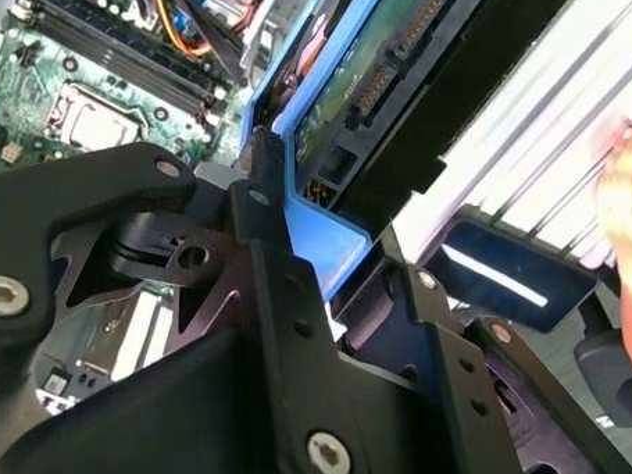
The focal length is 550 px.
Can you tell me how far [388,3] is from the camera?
0.13 metres

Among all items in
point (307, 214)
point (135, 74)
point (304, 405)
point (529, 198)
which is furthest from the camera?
point (529, 198)

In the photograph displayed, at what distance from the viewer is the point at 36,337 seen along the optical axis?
0.215 feet

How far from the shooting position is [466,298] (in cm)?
53.4

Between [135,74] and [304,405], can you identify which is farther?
[135,74]

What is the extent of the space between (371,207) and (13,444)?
9.7 centimetres

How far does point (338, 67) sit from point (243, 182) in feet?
0.15

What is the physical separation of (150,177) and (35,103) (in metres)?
0.37

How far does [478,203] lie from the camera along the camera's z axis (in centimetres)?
49.2

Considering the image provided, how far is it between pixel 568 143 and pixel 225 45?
298 mm

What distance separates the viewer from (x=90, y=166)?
0.10 m

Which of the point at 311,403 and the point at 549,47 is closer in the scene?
the point at 311,403

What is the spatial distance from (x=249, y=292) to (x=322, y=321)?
1.3 centimetres

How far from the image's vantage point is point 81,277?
0.10 meters

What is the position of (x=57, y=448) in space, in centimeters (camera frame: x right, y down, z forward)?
(-2.8, 2.3, 5.7)

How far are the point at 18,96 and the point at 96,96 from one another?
6.2cm

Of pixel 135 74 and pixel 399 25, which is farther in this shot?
pixel 135 74

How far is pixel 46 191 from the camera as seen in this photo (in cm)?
8.5

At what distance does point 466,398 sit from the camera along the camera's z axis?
0.09 meters

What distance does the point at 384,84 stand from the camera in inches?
4.91

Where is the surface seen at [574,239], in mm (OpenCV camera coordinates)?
(233, 2, 516)

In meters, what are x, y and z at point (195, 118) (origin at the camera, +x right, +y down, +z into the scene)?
(-0.092, -0.090, 0.412)

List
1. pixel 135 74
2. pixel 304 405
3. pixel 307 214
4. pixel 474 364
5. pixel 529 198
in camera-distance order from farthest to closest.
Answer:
pixel 529 198
pixel 135 74
pixel 307 214
pixel 474 364
pixel 304 405
